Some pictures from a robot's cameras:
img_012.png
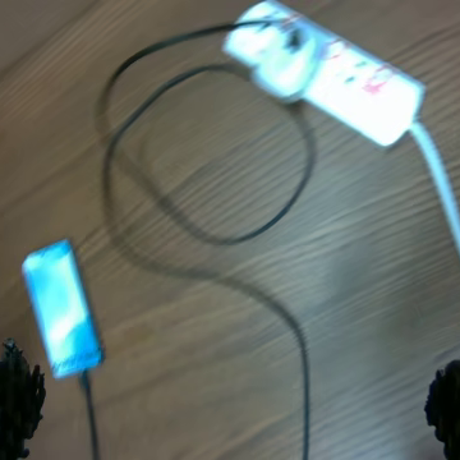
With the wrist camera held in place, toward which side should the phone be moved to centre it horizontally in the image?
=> right
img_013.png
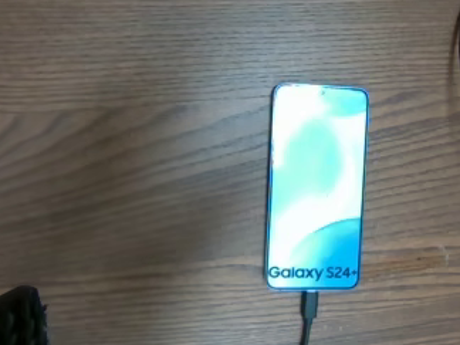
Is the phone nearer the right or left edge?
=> right
